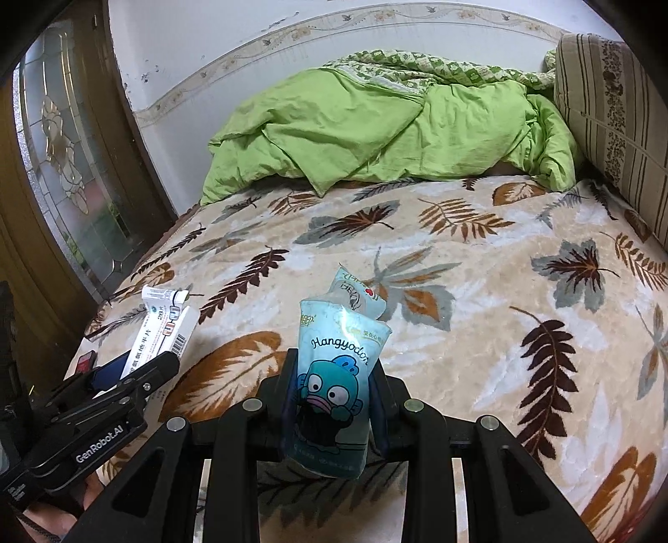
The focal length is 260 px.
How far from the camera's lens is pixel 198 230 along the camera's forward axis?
23.61 inches

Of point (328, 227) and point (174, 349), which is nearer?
point (174, 349)

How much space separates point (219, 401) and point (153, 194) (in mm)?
1115

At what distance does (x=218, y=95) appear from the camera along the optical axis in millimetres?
726

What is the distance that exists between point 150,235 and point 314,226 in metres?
0.910

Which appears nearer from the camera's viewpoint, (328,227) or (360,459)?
(360,459)

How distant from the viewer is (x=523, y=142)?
1.359ft

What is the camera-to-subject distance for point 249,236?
1.509 ft

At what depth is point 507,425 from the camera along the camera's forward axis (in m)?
0.129

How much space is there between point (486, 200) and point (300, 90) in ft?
1.634

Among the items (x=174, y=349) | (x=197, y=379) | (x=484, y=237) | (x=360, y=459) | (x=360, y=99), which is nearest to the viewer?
(x=360, y=459)

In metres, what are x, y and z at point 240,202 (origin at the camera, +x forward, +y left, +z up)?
(0.637, 0.241, 0.231)

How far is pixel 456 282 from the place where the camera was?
0.845 ft

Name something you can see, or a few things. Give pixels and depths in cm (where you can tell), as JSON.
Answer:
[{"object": "light-blue tissue packet wrapper", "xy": [334, 376], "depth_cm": 9.5}, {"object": "wooden glass-paned door", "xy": [71, 167]}]

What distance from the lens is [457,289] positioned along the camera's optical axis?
249 millimetres

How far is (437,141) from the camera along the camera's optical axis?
46.9cm

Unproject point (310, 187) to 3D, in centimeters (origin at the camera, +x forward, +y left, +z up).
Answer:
(58.2, 4.5, 24.2)

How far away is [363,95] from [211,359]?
621mm
